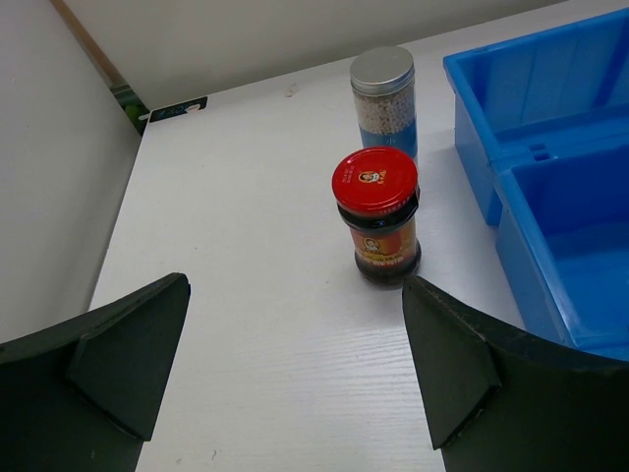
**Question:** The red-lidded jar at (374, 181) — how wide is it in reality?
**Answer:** Something like 5.5 cm.

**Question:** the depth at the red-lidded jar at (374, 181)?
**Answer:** Roughly 29.4 cm.

